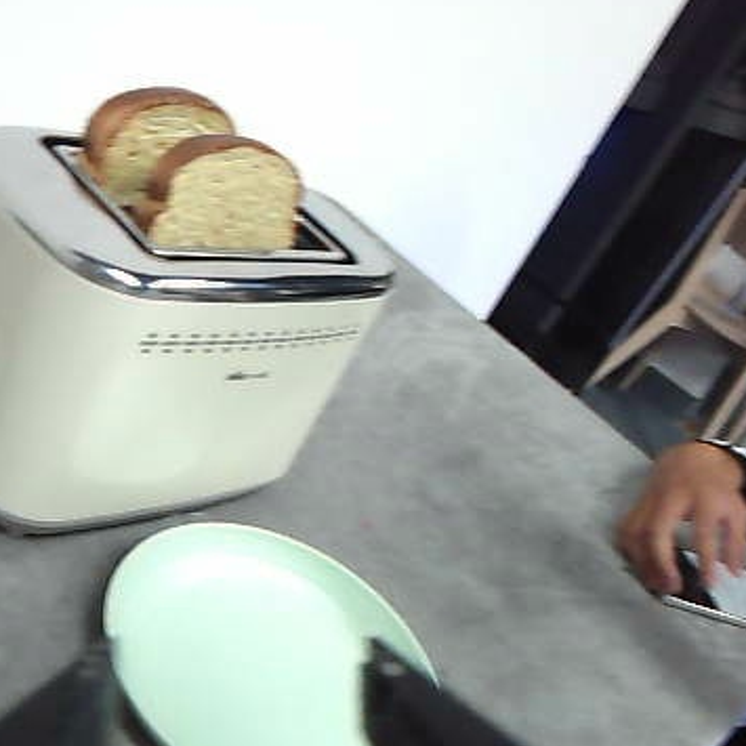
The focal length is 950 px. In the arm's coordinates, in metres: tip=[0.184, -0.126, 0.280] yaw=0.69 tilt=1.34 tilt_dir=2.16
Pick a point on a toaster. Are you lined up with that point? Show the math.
Toaster: pixel (101, 377)
Spot straight below the gripper: below the image
Gap right in the image ≈ -0.014 m
Gap up in the image ≈ 0.316 m
Image right, in the arm's axes = (cos(yaw), sin(yaw)) = (cos(0.69), sin(0.69)) = (0.771, 0.637)
Image up, in the arm's axes = (-sin(yaw), cos(yaw)) = (-0.637, 0.771)
Move = gap right * image right + gap up * image up = -0.014 * (0.771, 0.637) + 0.316 * (-0.637, 0.771) = (-0.212, 0.235) m
New position = tip + move = (0.184, -0.126) + (-0.212, 0.235) = (-0.028, 0.109) m
Length of the move = sqrt((-0.212)^2 + 0.235^2) = 0.316 m
Lined up (within 0.02 m)? 0.316 >= 0.02, so no
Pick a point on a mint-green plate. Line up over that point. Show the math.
Mint-green plate: pixel (236, 625)
Spot straight below the gripper: below the image
Gap right in the image ≈ 0.104 m
Gap up in the image ≈ 0.302 m
Image right, in the arm's axes = (cos(yaw), sin(yaw)) = (cos(0.69), sin(0.69)) = (0.771, 0.637)
Image up, in the arm's axes = (-sin(yaw), cos(yaw)) = (-0.637, 0.771)
Move = gap right * image right + gap up * image up = 0.104 * (0.771, 0.637) + 0.302 * (-0.637, 0.771) = (-0.112, 0.299) m
New position = tip + move = (0.184, -0.126) + (-0.112, 0.299) = (0.072, 0.173) m
Length of the move = sqrt((-0.112)^2 + 0.299^2) = 0.319 m
Lined up to begin with (within 0.02 m)? 0.319 >= 0.02, so no
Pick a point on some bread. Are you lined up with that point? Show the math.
Bread: pixel (221, 192)
Spot straight below the gripper: below the image
Gap right in the image ≈ 0.017 m
Gap up in the image ≈ 0.396 m
Image right, in the arm's axes = (cos(yaw), sin(yaw)) = (cos(0.69), sin(0.69)) = (0.771, 0.637)
Image up, in the arm's axes = (-sin(yaw), cos(yaw)) = (-0.637, 0.771)
Move = gap right * image right + gap up * image up = 0.017 * (0.771, 0.637) + 0.396 * (-0.637, 0.771) = (-0.239, 0.316) m
New position = tip + move = (0.184, -0.126) + (-0.239, 0.316) = (-0.055, 0.190) m
Length of the move = sqrt((-0.239)^2 + 0.316^2) = 0.396 m
Lined up (within 0.02 m)? 0.396 >= 0.02, so no
